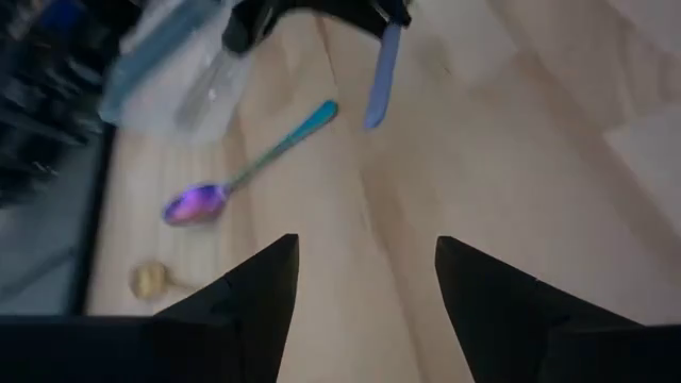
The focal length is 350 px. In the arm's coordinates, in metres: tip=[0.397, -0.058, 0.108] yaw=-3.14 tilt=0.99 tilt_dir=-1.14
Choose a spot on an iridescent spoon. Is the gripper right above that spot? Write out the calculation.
Iridescent spoon: pixel (195, 207)
Spot straight below the gripper: (465, 311)
Offset right in the picture ≈ -0.226 m
Offset up in the picture ≈ 0.112 m
Picture right, in the arm's axes = (cos(yaw), sin(yaw)) = (cos(-3.14), sin(-3.14)) = (-1.000, -0.002)
Picture up, in the arm's axes = (-sin(yaw), cos(yaw)) = (0.002, -1.000)
Move = offset right × picture right + offset up × picture up = -0.226 × (-1.000, -0.002) + 0.112 × (0.002, -1.000) = (0.226, -0.112) m
New position = tip + move = (0.397, -0.058) + (0.226, -0.112) = (0.623, -0.170) m
Length of the move = √(0.226² + (-0.112)²) = 0.252 m
Lined up (within 0.02 m)? 0.252 ≥ 0.02, so no
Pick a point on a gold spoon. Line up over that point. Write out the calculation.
Gold spoon: pixel (152, 281)
Spot straight below the gripper: (465, 311)
Offset right in the picture ≈ -0.294 m
Offset up in the picture ≈ 0.055 m
Picture right, in the arm's axes = (cos(yaw), sin(yaw)) = (cos(-3.14), sin(-3.14)) = (-1.000, -0.002)
Picture up, in the arm's axes = (-sin(yaw), cos(yaw)) = (0.002, -1.000)
Move = offset right × picture right + offset up × picture up = -0.294 × (-1.000, -0.002) + 0.055 × (0.002, -1.000) = (0.294, -0.054) m
New position = tip + move = (0.397, -0.058) + (0.294, -0.054) = (0.691, -0.112) m
Length of the move = √(0.294² + (-0.054)²) = 0.299 m
Lined up before the move (within 0.02 m)? 0.299 ≥ 0.02, so no
